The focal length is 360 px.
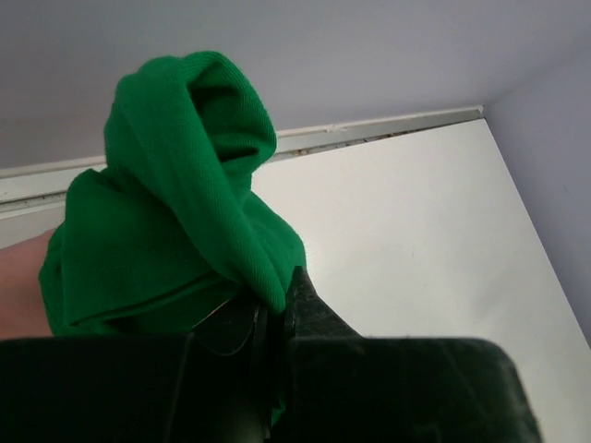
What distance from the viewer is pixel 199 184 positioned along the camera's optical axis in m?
0.10

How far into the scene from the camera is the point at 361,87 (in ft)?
1.49

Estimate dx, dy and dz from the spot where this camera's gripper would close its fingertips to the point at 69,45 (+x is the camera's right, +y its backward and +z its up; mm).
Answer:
(-127, -58, 121)

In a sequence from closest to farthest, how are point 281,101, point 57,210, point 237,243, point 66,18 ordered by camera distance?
point 237,243 < point 66,18 < point 57,210 < point 281,101

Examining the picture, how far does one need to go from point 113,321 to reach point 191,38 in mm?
199

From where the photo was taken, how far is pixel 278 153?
1.550 feet

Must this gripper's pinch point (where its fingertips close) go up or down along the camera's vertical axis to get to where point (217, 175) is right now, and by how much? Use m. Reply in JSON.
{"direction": "up", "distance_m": 0.030}

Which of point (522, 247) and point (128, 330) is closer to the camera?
point (128, 330)

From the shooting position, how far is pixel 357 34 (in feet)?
1.06

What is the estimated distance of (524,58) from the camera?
62.3 centimetres

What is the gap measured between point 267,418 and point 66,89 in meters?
0.26

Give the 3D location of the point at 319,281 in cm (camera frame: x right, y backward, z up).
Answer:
(2.7, -45.2, -6.8)

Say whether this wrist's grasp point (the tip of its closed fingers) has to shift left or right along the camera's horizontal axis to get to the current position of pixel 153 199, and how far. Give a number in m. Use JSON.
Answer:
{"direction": "left", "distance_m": 0.044}

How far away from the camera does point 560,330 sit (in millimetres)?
768

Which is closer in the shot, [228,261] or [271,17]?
[228,261]

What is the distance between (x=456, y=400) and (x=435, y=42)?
466 millimetres

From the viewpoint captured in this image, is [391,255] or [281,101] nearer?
[281,101]

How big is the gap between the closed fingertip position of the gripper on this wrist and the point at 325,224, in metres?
0.34

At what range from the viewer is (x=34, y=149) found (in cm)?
29.2

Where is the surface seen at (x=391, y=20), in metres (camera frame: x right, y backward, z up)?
(0.085, -0.326, 0.187)

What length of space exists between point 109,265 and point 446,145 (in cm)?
71.8

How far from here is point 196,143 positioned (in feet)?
0.32

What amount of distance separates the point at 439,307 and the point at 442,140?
342mm

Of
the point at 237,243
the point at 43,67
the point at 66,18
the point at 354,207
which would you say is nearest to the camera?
the point at 237,243

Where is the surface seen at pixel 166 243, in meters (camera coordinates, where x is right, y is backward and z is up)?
(-0.045, -0.124, -0.006)

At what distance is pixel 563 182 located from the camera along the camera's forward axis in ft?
2.69

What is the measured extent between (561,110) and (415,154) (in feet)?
1.37
